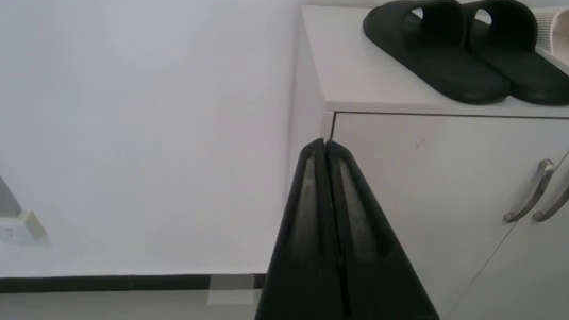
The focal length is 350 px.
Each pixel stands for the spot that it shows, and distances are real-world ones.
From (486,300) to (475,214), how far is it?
0.234 meters

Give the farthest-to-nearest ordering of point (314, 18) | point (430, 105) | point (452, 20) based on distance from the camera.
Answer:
1. point (314, 18)
2. point (452, 20)
3. point (430, 105)

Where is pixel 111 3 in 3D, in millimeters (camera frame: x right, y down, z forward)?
(-241, -218, 490)

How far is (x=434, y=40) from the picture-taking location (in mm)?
354

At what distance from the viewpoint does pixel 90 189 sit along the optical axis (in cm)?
68.8

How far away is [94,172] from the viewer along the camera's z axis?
2.173 ft

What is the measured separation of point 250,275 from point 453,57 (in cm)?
73.6

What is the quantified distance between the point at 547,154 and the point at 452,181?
0.095m

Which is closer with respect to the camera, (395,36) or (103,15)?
(395,36)

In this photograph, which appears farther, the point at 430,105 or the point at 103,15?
the point at 103,15

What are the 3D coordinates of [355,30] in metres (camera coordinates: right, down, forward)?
(0.084, -0.153, 0.407)

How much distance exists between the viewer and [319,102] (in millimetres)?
291

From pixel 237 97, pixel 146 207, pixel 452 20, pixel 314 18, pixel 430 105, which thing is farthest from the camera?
pixel 146 207

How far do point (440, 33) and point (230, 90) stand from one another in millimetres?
332

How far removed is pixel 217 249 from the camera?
32.30 inches

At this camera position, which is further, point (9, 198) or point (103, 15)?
point (9, 198)

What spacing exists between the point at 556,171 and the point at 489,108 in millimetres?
132

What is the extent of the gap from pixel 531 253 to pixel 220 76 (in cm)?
51.4

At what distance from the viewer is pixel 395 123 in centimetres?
29.0

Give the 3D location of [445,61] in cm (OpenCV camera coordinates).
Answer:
(14.9, -9.2, 31.5)

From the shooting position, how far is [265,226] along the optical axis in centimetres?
77.7

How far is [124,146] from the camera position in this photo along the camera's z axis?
629mm

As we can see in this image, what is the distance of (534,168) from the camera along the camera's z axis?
33.8cm
